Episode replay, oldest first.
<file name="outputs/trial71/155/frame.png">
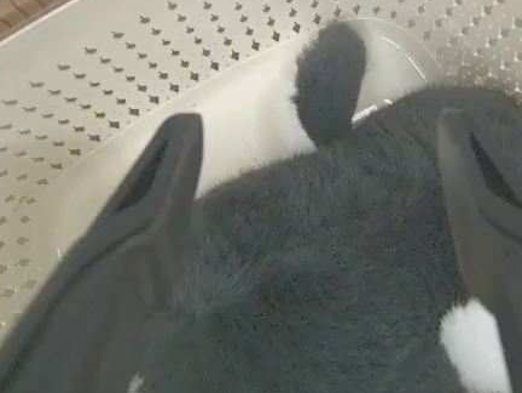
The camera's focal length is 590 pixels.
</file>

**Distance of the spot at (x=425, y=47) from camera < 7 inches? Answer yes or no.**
No

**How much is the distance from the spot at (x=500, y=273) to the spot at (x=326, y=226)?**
Best guess: 7.1 inches.

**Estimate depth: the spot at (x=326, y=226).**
10.0 inches.

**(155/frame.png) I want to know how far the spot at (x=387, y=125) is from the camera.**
Somewhere near 10.5 inches.

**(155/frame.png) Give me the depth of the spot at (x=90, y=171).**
Roughly 14.0 inches.

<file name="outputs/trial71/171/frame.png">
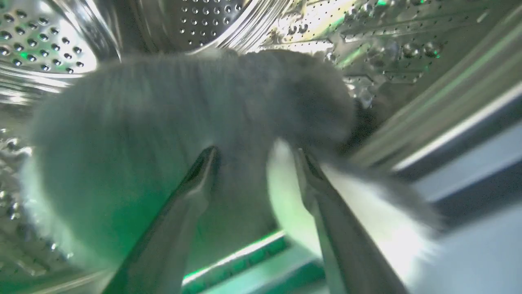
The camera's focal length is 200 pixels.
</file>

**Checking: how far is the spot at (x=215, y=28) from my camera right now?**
Roughly 12.6 inches from the viewpoint.

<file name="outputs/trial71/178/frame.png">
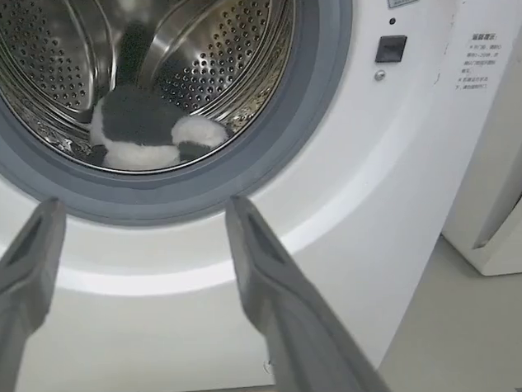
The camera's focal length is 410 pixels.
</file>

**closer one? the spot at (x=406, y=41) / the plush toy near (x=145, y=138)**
That would be the spot at (x=406, y=41).

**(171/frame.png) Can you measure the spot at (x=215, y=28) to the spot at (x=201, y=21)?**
That's roughly 0.9 inches.

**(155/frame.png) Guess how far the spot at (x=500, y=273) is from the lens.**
Somewhere near 2.9 inches.

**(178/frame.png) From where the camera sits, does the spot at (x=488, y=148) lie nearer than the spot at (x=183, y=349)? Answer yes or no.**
No

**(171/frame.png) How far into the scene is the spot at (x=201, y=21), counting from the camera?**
The camera is 12.0 inches from the spot at (x=201, y=21).

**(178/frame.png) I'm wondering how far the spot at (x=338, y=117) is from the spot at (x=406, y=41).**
The distance is about 3.2 inches.

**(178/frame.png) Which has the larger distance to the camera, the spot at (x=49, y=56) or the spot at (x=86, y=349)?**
The spot at (x=49, y=56) is more distant.

